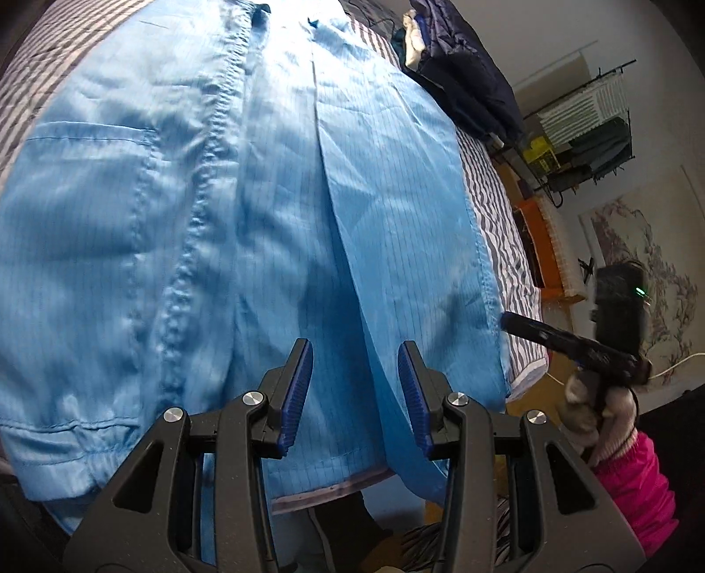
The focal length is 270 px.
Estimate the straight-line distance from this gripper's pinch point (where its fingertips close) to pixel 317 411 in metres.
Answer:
0.05

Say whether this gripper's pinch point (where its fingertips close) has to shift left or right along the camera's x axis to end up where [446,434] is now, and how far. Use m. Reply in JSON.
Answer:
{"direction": "right", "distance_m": 0.027}

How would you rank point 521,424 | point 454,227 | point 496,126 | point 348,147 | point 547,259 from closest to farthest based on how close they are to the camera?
point 521,424
point 348,147
point 454,227
point 496,126
point 547,259

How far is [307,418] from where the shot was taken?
0.14 metres

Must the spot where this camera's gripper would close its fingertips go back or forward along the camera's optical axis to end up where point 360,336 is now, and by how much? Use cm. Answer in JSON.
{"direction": "forward", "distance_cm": 4.5}

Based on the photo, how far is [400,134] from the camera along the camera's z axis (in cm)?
28.2

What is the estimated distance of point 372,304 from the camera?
0.18 metres

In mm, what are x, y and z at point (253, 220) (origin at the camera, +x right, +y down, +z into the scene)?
(-58, -34, 147)

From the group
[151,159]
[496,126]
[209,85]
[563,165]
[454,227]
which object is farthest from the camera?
[563,165]

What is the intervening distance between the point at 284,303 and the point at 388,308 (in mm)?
79

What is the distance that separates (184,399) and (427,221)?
0.24 m

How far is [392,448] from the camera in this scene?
0.15 metres

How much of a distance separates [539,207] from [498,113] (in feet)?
4.91

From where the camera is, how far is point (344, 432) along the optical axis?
14.6 centimetres

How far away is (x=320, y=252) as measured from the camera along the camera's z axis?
171 millimetres

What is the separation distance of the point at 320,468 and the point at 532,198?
2.04 m

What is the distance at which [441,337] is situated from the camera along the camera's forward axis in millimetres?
218

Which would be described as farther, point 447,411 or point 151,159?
point 151,159

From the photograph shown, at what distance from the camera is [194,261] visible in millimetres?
116

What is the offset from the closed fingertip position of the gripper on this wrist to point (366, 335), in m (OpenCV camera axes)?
(0.009, 0.001, 0.039)

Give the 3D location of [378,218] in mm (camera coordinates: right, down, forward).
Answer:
(21, -50, 216)

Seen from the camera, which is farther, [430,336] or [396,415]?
[430,336]

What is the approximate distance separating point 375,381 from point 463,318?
12.4 centimetres

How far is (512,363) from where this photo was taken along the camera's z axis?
303 mm

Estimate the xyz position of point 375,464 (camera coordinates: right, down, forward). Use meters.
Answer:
(0.014, 0.122, 0.150)

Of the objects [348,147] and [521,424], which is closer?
[521,424]

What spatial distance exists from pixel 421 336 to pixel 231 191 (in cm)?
16.8
